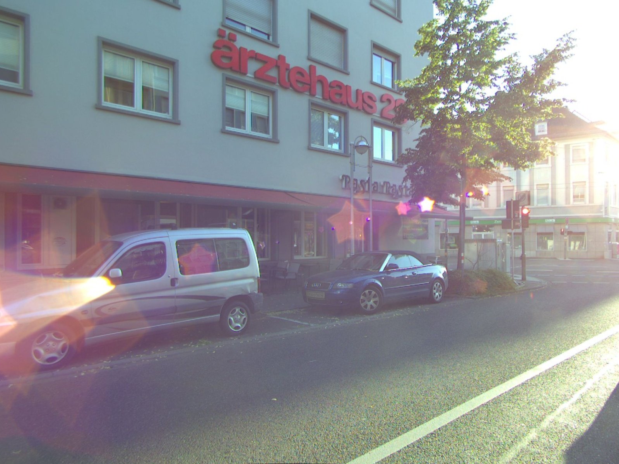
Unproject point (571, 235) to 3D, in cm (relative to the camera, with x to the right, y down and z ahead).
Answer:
(2501, 32, 3755)

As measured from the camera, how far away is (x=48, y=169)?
8.09 metres

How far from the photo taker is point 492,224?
133 feet

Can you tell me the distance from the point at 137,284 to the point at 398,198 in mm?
13406

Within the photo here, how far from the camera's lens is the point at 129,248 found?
17.1 ft

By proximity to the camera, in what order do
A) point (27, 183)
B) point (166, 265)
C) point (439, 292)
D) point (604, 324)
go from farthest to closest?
1. point (439, 292)
2. point (604, 324)
3. point (27, 183)
4. point (166, 265)

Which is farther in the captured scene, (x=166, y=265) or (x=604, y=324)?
(x=604, y=324)

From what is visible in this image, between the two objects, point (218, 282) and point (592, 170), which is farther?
point (592, 170)

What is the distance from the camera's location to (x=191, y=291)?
5.78 meters

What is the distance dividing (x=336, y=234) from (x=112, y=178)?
803 cm

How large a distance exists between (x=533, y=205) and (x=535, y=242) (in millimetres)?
3525

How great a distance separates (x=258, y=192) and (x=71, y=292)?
6934mm

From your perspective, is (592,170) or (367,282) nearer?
(367,282)

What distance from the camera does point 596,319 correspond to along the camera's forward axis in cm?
747

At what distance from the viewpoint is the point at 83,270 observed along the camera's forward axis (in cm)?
500

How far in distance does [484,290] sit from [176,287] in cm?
938

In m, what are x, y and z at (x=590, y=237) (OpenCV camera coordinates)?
(26.33, 0.47, 36.88)

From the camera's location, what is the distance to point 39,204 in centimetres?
841

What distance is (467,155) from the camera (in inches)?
512

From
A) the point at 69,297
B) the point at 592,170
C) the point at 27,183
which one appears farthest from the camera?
the point at 592,170

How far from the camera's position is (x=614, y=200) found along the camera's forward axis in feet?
133

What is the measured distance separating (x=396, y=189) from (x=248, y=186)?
24.9ft

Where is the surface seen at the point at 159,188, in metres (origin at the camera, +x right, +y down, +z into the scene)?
(-3.37, -0.93, 8.44)
